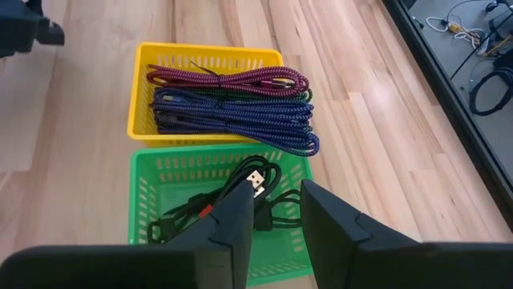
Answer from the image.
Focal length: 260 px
Prompt: As seen from the wrist camera, should the yellow basket located at (152, 59) be pushed left or right so that it lines up with the gripper?
Response: right

Prompt: with the green basket located at (144, 204) stationary, does the gripper need to move left to line up with it?
Response: yes

Prompt: Vertically in the frame, which direction is the yellow basket located at (152, 59) from the green basket located at (144, 204): down or up?
Response: up

